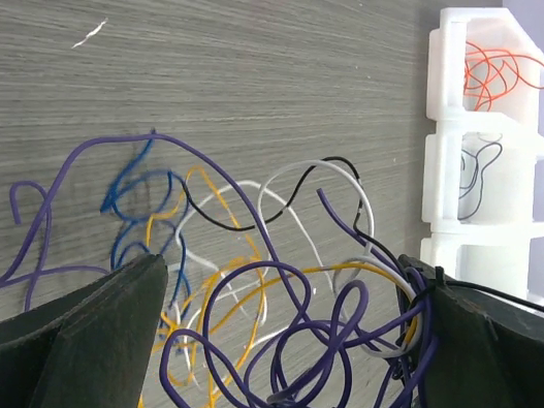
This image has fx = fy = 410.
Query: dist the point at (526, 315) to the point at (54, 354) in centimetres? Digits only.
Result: 9.9
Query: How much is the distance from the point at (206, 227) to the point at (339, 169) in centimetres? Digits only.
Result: 13.9
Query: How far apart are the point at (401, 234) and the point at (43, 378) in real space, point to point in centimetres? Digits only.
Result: 40.3
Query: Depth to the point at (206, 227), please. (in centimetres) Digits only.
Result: 25.8
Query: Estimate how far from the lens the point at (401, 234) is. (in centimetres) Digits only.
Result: 43.4
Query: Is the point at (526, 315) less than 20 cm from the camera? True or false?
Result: True
